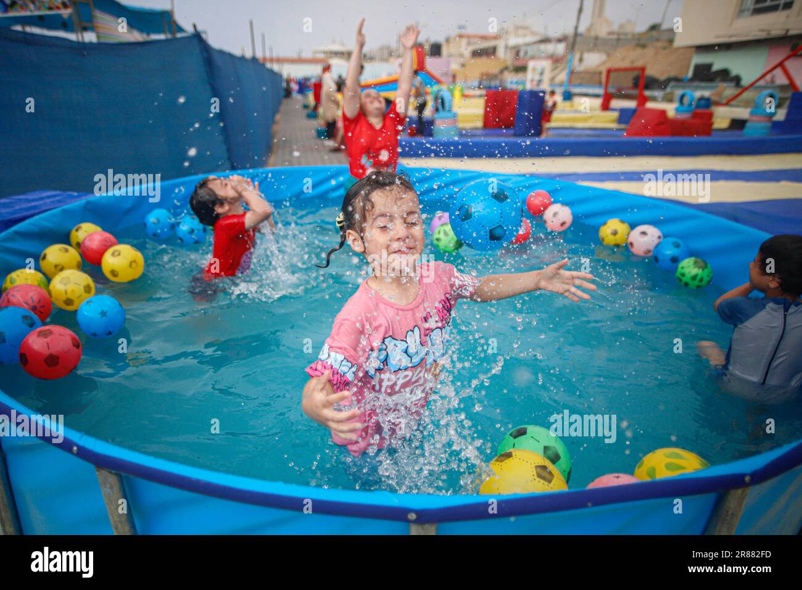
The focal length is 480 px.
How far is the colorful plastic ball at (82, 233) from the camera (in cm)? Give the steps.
Opposite edges: (71, 246), (95, 224)
Real size ≈ 31.5 cm
Size in the image = sqrt((95 - 71)^2 + (246 - 224)^2) = 33 px
Distance = focal length * real size / size in the image = 480 * 31.5 / 33 = 458.2 cm
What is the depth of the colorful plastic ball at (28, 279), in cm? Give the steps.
Opposite edges: (3, 281), (48, 281)
Real size ≈ 34.2 cm
Size in the image = 48 - 3 = 45 px
Distance = focal length * real size / size in the image = 480 * 34.2 / 45 = 364.8 cm
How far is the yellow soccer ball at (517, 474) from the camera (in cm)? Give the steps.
Opposite edges: (479, 486), (568, 486)
Real size ≈ 35.6 cm
Size in the image = 568 - 479 = 89 px
Distance = focal length * real size / size in the image = 480 * 35.6 / 89 = 192.0 cm
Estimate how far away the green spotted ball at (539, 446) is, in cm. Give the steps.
Opposite edges: (501, 441), (571, 467)
Real size ≈ 34.8 cm
Size in the image = sqrt((571 - 501)^2 + (467 - 441)^2) = 75 px
Distance = focal length * real size / size in the image = 480 * 34.8 / 75 = 222.7 cm
